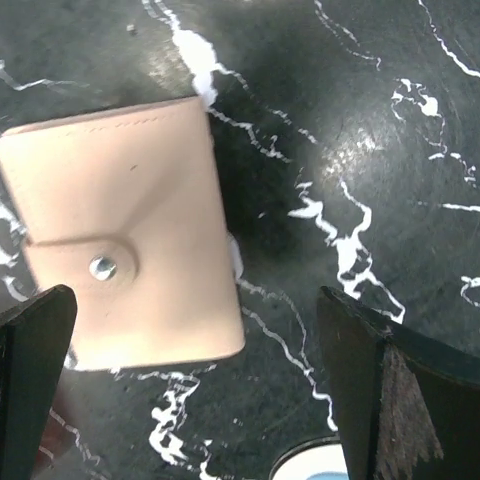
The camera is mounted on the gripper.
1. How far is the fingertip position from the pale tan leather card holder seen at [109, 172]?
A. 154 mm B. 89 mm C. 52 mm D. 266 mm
C.
